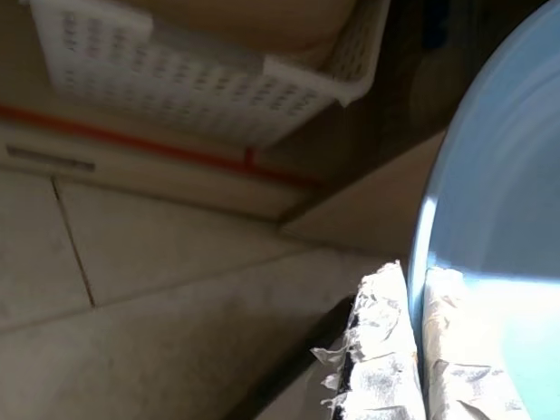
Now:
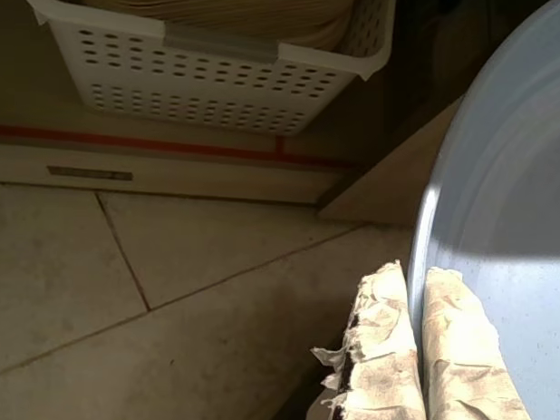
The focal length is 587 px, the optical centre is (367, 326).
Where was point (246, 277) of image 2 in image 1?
[199, 283]
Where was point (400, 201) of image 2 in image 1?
[363, 225]
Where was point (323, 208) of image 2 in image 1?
[285, 224]
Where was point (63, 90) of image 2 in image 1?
[33, 70]
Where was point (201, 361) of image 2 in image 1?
[142, 364]
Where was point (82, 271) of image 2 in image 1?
[27, 258]
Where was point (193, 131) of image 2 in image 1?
[163, 130]
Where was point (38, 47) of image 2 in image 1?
[12, 23]
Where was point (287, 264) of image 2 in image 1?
[242, 275]
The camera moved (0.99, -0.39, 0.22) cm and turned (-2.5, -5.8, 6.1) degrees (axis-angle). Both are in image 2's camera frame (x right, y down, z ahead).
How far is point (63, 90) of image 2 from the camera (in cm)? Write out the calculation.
Match in image 1: (33, 70)
Lens distortion: too large to triangulate
Depth by eye: about 54.2 cm
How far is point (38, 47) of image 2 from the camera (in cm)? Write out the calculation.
Match in image 1: (12, 23)
Lens distortion: too large to triangulate
Depth by eye: about 53.4 cm
